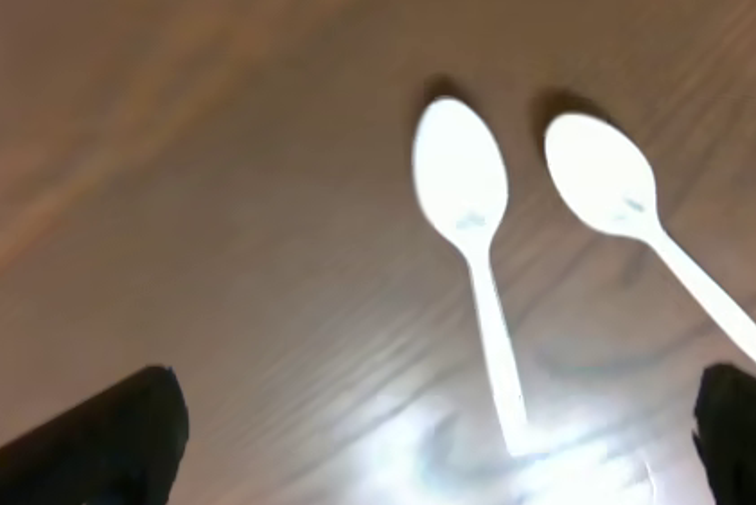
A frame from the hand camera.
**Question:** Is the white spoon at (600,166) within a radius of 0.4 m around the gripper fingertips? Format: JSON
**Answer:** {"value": true}

